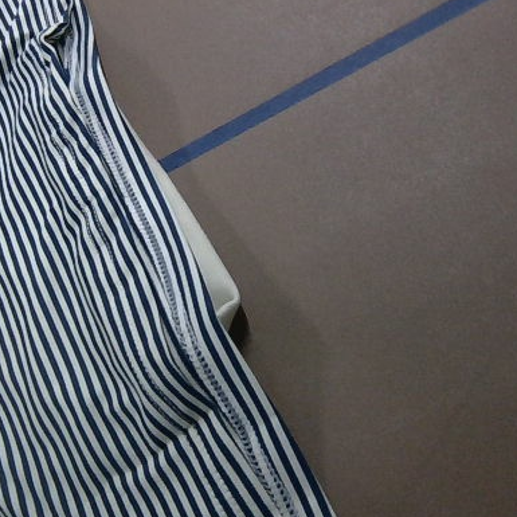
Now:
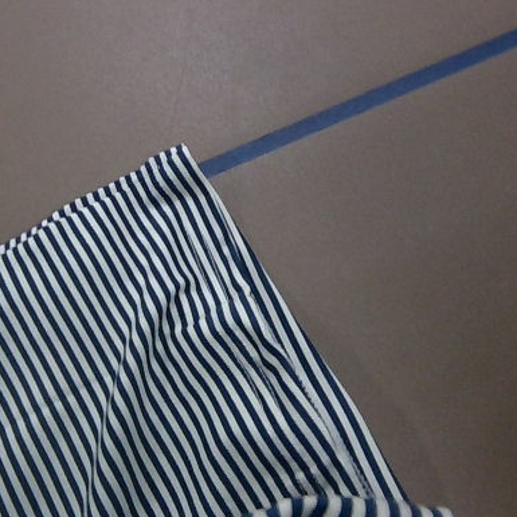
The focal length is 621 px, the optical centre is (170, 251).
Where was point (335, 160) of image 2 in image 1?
[279, 141]
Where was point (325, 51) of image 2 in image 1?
[282, 27]
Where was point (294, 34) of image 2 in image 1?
[253, 13]
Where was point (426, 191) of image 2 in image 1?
[372, 165]
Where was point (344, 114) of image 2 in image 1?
[294, 91]
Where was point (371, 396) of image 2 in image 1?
[290, 387]
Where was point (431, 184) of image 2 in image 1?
[379, 157]
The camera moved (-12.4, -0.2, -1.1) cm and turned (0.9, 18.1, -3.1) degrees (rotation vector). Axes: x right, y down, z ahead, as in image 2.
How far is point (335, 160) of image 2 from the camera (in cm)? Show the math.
In image 1: (279, 141)
Lens distortion: small
Corrected for the turn = (279, 141) rotated by (-0.9, -18.1, 3.1) degrees = (87, 152)
Disparity in x = 87 − 335 = -248 px
Pixels from centre = 87 − 170 = -83 px
Depth = (focal length × move right − pixels from centre × move ahead) / disparity = (621 × (-12.4) − (-83) × (-1.1)) / (-248) = (-7700.4 − 91.3) / (-248) = -7791.7 / (-248) = 31.4 cm
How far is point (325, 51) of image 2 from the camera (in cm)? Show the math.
In image 1: (282, 27)
Lens distortion: small
Corrected for the turn = (282, 27) rotated by (-0.9, -18.1, 3.1) degrees = (96, 41)
Disparity in x = 96 − 325 = -229 px
Pixels from centre = 96 − 170 = -74 px
Depth = (focal length × move right − pixels from centre × move ahead) / disparity = (621 × (-12.4) − (-74) × (-1.1)) / (-229) = (-7700.4 − 81.4) / (-229) = -7781.8 / (-229) = 34.0 cm
